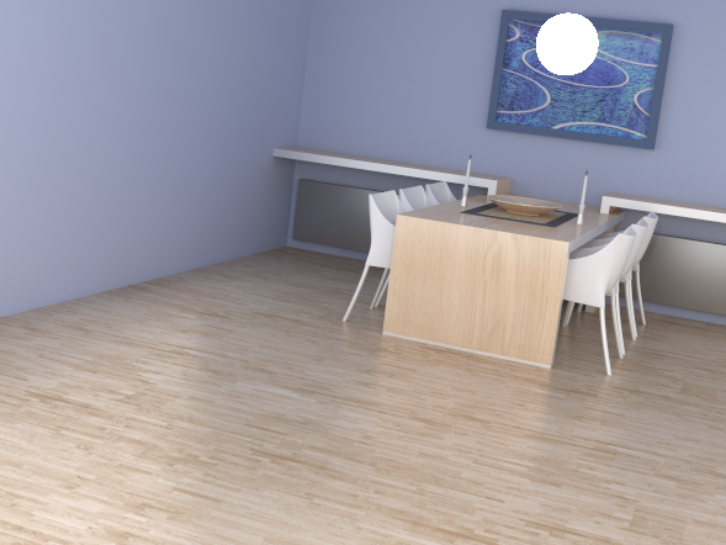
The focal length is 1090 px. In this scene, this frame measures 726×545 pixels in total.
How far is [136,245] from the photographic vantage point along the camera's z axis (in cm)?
696

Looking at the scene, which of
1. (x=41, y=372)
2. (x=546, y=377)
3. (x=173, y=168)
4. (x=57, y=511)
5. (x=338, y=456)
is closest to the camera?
(x=57, y=511)

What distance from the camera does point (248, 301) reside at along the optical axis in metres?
6.92

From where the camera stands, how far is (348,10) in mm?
8756

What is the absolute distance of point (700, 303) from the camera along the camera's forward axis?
801 cm

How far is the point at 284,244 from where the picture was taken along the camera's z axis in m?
9.16

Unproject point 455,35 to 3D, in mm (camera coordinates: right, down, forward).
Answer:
(718, -1846, 8475)

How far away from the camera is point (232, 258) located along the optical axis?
8.29 metres

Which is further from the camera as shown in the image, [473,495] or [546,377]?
[546,377]

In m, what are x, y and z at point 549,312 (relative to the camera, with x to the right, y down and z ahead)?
(1.03, 0.22, 6.11)

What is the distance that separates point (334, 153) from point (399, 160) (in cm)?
54

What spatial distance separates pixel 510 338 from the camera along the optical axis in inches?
244

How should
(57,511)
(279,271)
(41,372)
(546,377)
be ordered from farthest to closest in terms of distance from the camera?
(279,271)
(546,377)
(41,372)
(57,511)

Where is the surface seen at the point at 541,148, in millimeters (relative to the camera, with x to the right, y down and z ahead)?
(1360, -945, 8353)

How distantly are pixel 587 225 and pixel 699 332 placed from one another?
53.7 inches

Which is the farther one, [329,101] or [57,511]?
[329,101]

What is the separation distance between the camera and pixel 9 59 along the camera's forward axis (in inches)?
216

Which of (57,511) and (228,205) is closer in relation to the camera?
(57,511)

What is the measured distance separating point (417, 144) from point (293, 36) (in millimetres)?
1306

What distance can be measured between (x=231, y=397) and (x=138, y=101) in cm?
253

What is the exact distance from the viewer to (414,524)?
3.78m

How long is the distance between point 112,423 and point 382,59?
16.5 ft

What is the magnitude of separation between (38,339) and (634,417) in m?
2.98
